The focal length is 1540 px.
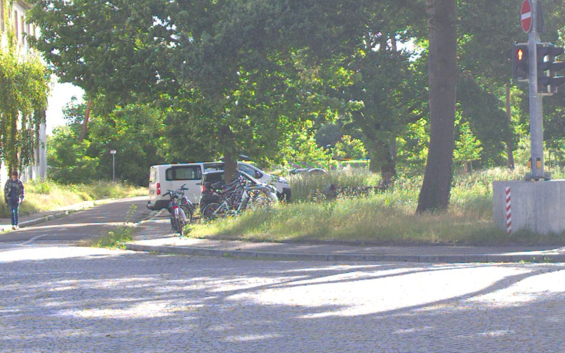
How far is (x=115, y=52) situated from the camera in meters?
49.6

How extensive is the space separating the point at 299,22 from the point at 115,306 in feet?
46.1

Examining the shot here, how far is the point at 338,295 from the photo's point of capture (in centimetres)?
1774

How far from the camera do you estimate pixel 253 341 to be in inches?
531

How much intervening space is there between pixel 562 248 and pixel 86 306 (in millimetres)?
10776

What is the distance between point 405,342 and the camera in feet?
42.6

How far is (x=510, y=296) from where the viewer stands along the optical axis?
17.1m

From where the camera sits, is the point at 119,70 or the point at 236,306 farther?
the point at 119,70

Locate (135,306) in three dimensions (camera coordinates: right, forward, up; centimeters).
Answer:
(-162, 1706, -143)

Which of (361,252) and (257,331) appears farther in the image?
(361,252)

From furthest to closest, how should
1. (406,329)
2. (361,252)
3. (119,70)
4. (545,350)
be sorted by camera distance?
(119,70), (361,252), (406,329), (545,350)

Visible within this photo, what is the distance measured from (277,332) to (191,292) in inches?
180

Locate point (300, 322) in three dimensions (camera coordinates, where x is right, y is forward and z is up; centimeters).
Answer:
(17, 1505, -141)

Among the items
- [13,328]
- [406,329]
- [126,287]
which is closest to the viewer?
[406,329]

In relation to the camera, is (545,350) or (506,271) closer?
(545,350)

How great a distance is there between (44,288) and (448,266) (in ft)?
19.8

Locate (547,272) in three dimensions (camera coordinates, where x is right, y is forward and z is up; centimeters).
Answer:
(346, 2005, -124)

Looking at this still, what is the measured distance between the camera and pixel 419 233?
91.2ft

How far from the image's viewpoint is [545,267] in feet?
69.8

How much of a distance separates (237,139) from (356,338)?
110ft

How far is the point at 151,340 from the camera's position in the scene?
535 inches

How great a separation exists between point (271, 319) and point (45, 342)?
8.30 ft

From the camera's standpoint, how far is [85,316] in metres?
15.9
